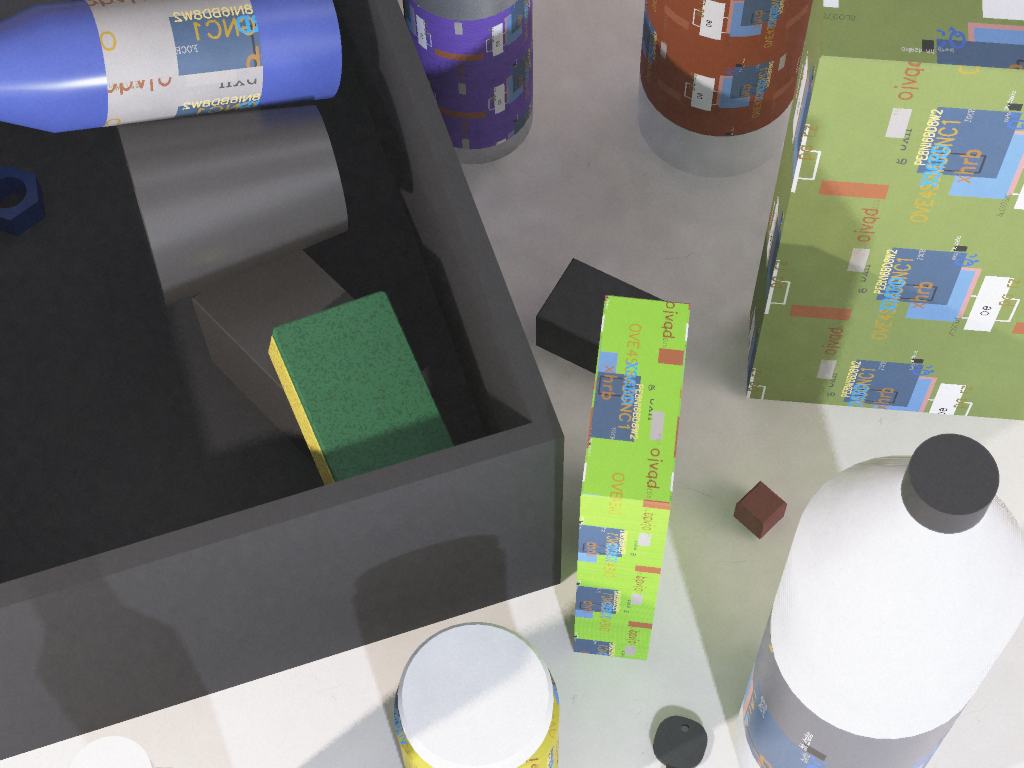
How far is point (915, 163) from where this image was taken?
0.775 metres

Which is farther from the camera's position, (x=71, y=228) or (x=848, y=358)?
(x=71, y=228)

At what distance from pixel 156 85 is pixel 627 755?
0.390 m

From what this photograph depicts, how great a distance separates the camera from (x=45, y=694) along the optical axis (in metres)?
0.841

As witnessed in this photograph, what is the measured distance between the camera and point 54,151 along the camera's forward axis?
1.054 meters

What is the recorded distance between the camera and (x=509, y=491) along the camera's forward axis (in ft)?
2.664

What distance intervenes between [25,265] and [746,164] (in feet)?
1.327

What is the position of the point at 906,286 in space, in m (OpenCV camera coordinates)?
(0.184, -0.046, 0.863)

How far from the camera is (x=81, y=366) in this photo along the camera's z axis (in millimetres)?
989

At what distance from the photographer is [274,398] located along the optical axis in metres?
0.931

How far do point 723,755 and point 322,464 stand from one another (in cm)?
23.8

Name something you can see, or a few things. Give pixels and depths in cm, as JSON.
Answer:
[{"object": "sponge", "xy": [357, 388], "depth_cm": 87.5}, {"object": "cup", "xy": [232, 192], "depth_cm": 87.5}]

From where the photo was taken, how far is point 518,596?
92.8 cm

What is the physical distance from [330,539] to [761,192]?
0.371 meters

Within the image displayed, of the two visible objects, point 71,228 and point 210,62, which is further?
point 71,228

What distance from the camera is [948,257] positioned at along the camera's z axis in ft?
2.746

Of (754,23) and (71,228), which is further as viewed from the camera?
(71,228)

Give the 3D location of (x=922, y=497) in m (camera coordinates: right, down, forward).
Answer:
(0.136, 0.038, 0.612)
